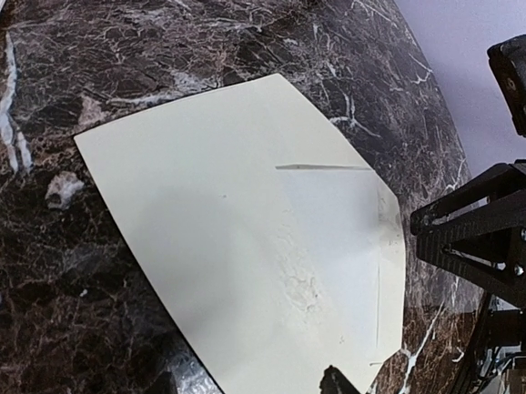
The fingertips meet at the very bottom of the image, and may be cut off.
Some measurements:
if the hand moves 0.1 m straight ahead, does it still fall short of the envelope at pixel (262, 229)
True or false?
False
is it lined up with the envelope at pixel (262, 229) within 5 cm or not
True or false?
True
